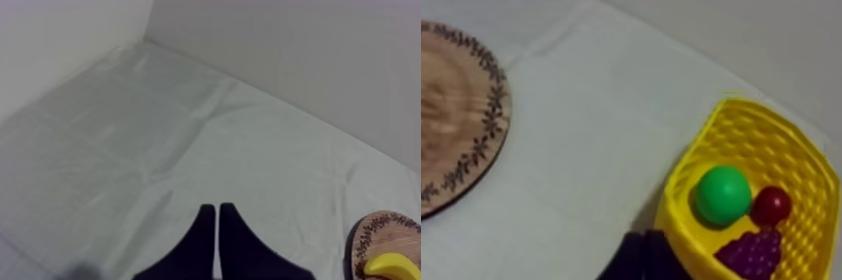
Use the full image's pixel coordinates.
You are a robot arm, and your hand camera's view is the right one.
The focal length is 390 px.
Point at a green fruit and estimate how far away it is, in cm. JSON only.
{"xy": [722, 195], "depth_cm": 41.3}
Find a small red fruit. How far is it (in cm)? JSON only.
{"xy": [771, 205], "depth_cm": 44.1}
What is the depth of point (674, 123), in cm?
51.3
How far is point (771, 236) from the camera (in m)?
0.409
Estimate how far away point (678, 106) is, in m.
0.534
